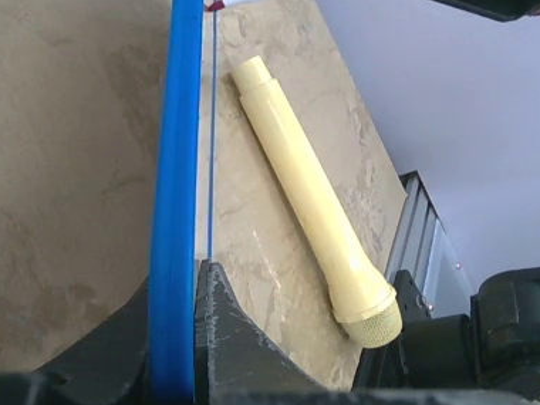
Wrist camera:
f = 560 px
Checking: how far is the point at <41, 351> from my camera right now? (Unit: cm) 21.5
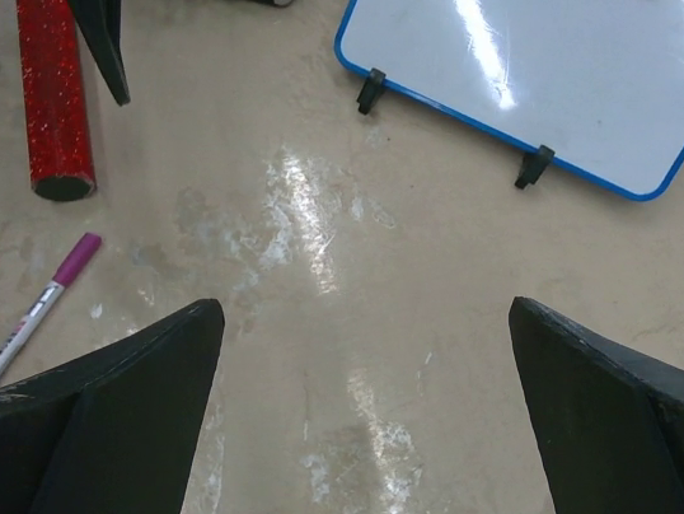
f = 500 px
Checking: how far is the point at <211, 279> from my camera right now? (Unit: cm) 37.3
